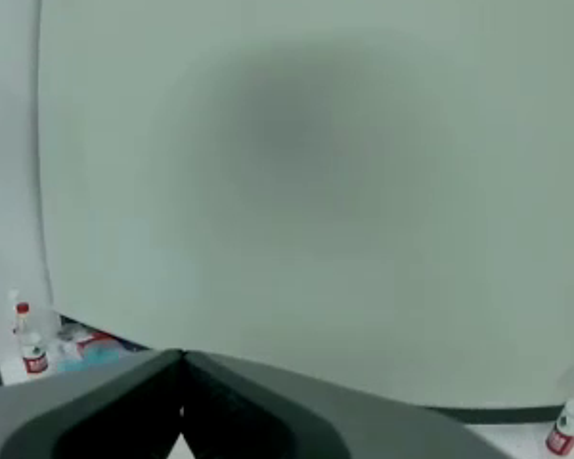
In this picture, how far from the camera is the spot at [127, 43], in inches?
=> 18.9 inches, roughly.
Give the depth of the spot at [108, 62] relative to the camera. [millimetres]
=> Its depth is about 495 millimetres.
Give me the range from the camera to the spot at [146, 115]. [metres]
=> Roughly 0.506 metres.
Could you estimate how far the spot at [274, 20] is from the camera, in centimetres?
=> About 43.3 centimetres.
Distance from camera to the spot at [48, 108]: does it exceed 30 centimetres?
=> Yes
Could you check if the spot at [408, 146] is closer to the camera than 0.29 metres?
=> No
